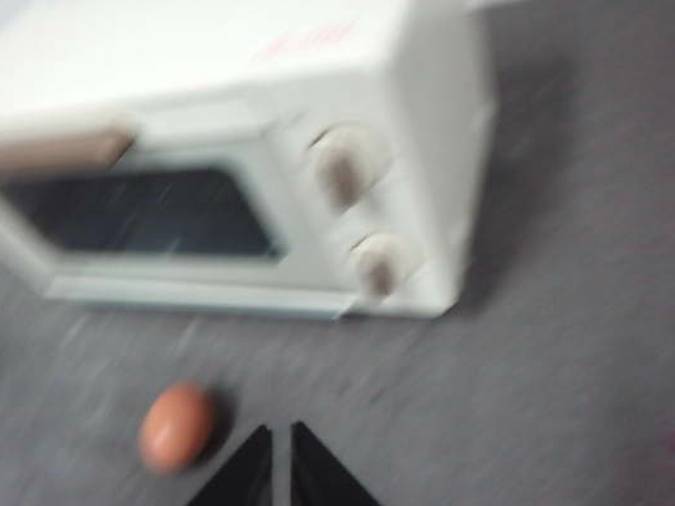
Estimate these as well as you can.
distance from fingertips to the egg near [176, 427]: 25 cm
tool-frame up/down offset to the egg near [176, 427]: 13 cm down
